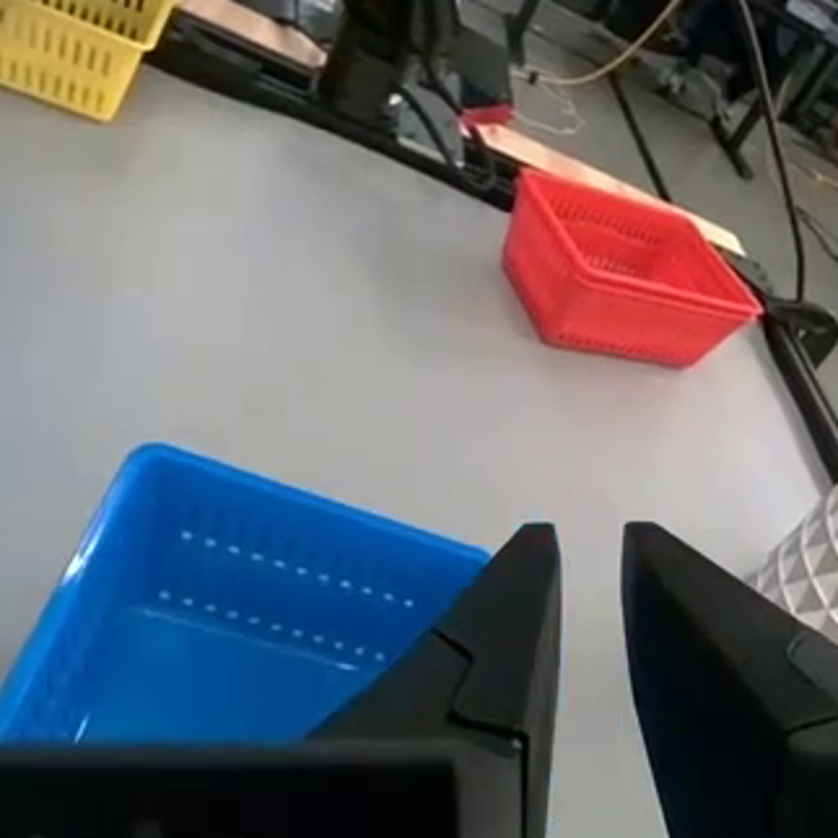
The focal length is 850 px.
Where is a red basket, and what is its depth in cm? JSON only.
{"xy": [629, 289], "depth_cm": 48.7}
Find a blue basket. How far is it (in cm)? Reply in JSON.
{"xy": [250, 595], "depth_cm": 26.0}
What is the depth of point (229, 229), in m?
0.445
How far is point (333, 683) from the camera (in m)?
0.270
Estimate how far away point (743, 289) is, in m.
0.555
